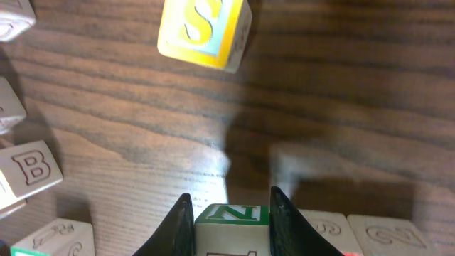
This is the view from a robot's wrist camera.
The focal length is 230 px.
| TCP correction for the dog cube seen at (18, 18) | left: 12 centimetres, up: 7 centimetres |
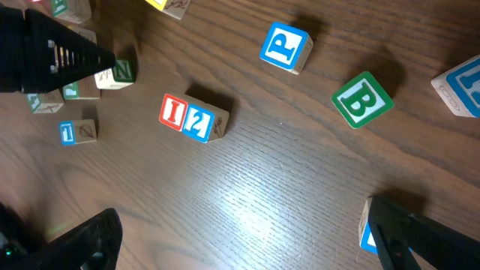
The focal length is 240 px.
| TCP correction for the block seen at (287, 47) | right: 4 centimetres, up: 5 centimetres |
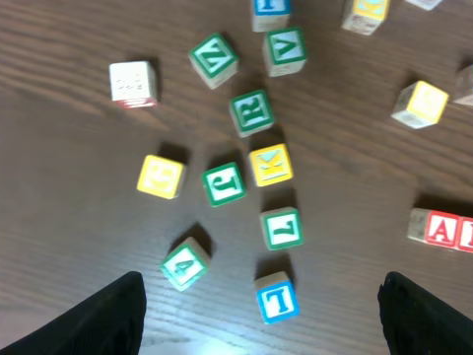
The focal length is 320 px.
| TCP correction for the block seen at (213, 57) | left: 4 centimetres, up: 4 centimetres |
